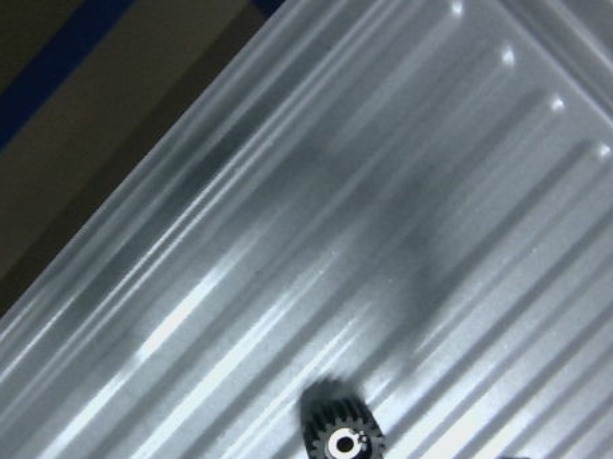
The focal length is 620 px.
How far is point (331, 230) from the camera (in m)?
0.173
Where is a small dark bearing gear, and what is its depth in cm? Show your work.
Position in the image: (345, 443)
Edge pixels: (309, 452), (380, 428)
Apparent size = √((380 - 309)² + (452 - 428)²) = 75 px
True size ≈ 2.1 cm
Depth = focal length × true size / apparent size = 620 × 2.1 / 75 = 17.4 cm
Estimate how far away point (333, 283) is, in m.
0.175
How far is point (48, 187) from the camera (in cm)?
17.0
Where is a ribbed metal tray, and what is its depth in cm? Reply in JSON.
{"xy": [425, 199], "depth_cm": 17.3}
